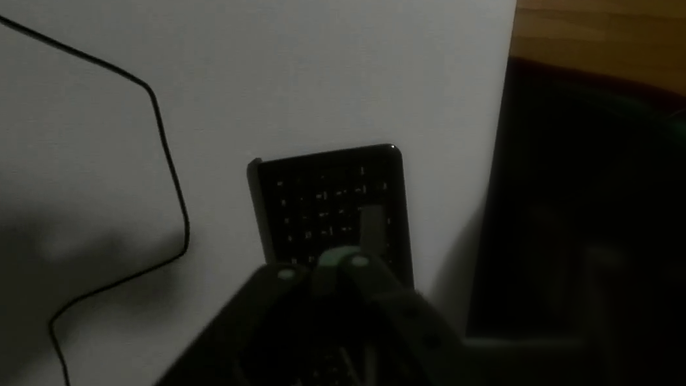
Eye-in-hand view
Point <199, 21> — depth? ~0.423 meters
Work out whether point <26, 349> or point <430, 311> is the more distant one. Point <26, 349>
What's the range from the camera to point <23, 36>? ~0.424 meters
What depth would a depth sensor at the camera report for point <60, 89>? ~0.442 meters
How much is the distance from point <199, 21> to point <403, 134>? ~0.211 meters
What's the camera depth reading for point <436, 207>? ~0.494 meters
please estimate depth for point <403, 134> ~0.464 meters
